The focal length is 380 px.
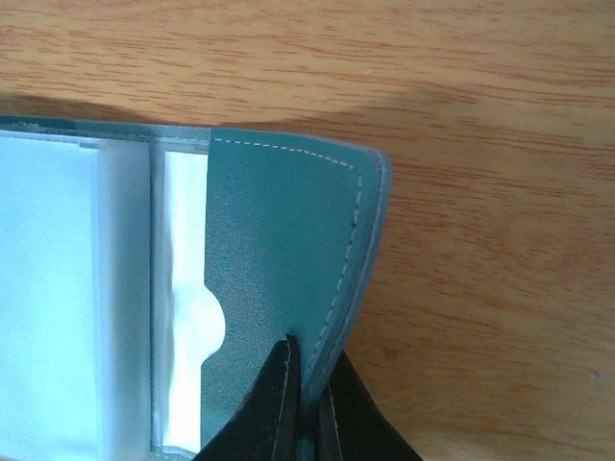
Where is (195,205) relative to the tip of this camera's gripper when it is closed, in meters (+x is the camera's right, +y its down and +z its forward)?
(-0.029, -0.040, 0.002)

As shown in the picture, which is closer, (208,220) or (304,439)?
(304,439)

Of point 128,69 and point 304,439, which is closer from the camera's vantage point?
point 304,439

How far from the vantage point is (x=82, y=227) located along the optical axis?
93 mm

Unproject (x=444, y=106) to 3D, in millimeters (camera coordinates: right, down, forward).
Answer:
(30, -26, 81)

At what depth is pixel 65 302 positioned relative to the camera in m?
0.098

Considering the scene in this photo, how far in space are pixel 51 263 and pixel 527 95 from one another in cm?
11.9

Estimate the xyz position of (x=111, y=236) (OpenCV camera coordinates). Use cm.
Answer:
(-4.8, 0.2, 9.3)

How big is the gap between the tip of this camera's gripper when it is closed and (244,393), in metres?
0.020

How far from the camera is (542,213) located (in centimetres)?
7.9

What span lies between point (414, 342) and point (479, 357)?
0.049ft

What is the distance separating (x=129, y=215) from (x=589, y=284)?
10.7 cm

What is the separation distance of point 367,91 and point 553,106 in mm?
38

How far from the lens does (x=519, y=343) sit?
0.085 m

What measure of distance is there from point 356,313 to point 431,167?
3.6 centimetres

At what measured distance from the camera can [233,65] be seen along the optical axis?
0.092 m

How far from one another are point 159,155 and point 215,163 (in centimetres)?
1.7

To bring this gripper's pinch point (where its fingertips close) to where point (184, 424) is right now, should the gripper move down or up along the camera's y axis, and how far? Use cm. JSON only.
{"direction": "down", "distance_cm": 2.3}

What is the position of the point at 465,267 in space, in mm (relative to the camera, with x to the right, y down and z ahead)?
(36, 9, 85)

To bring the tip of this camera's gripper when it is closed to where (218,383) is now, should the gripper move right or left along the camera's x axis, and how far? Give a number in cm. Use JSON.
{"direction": "left", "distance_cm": 2.4}

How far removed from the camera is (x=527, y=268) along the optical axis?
0.082 metres

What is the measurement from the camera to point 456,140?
82mm

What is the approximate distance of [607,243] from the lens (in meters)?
0.077

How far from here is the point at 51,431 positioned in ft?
0.347
